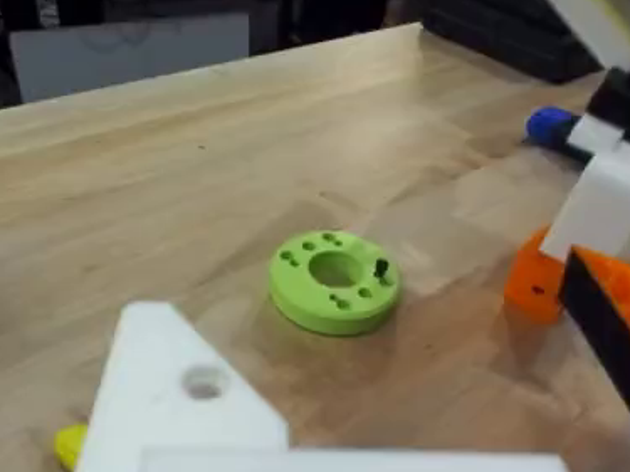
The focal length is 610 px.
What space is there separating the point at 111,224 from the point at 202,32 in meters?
1.29

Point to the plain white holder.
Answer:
(178,407)

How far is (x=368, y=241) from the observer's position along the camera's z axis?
0.48 meters

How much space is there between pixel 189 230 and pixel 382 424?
209 mm

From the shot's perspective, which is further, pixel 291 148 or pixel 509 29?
pixel 509 29

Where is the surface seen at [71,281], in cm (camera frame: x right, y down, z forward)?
(-16.5, 3.1, 40.5)

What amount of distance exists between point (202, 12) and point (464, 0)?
98.7 cm

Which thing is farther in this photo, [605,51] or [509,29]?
[509,29]

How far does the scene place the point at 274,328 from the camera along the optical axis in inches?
15.50

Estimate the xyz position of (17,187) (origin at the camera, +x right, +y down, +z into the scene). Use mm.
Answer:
(-240, -39, 483)

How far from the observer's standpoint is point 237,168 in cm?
53.9

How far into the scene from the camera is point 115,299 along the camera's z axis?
397 millimetres

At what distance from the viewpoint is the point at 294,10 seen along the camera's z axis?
2465mm

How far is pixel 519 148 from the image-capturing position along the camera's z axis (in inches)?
24.72

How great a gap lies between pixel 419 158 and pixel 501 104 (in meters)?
0.18

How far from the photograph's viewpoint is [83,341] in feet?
1.20

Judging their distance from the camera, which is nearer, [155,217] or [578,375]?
[578,375]

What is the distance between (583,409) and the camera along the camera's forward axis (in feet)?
1.22
